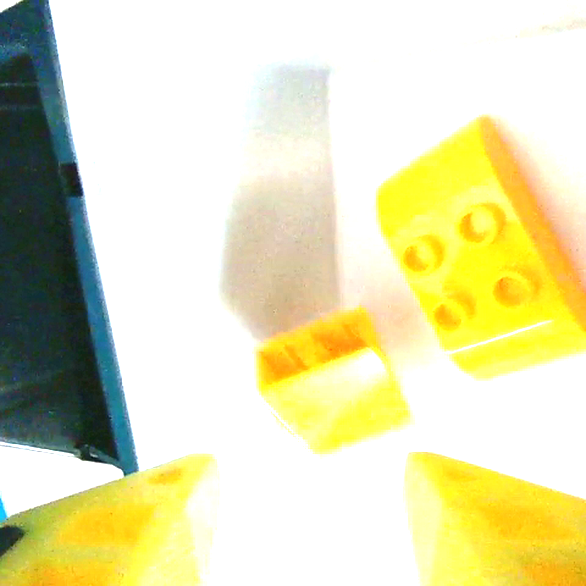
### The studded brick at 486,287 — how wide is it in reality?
3.6 cm

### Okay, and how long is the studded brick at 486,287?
5.7 cm

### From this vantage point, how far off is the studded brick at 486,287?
10.7 cm

